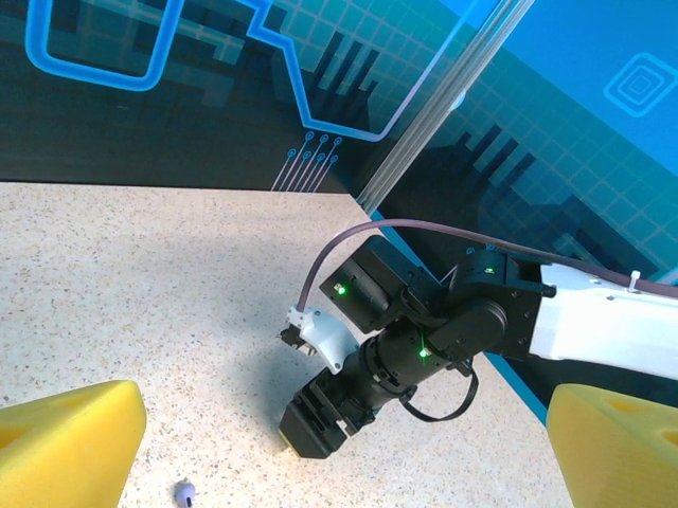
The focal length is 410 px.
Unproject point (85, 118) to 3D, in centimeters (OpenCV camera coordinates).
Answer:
(-29.5, -15.7, 47.4)

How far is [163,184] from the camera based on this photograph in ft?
2.003

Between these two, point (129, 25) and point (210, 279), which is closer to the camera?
point (129, 25)

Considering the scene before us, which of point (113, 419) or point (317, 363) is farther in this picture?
point (317, 363)

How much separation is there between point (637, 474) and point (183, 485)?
14.43 inches

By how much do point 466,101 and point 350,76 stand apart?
27.3 centimetres

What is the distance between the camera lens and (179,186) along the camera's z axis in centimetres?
63.1

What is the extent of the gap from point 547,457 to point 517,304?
496mm

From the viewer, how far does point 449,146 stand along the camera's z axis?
0.839 meters

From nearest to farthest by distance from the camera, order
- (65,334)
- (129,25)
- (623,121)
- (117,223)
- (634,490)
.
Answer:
(634,490)
(65,334)
(129,25)
(117,223)
(623,121)

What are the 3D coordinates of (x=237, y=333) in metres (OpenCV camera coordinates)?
(-0.121, 0.097, 0.495)

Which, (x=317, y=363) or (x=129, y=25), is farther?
(x=317, y=363)

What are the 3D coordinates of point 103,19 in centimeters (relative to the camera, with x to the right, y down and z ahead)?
(-23.9, -23.7, 41.4)

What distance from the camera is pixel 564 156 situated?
70.2cm

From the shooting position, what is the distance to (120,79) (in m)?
0.465

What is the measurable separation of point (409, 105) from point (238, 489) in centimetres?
70.7

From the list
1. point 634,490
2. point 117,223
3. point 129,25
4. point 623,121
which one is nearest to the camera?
point 634,490

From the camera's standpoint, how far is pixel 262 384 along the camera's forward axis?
463 mm

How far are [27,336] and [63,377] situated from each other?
5.2 cm

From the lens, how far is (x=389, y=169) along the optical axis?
911 millimetres

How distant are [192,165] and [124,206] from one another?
0.119m

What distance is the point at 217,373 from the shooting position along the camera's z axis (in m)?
0.443

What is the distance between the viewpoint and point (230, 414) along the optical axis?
1.369 ft
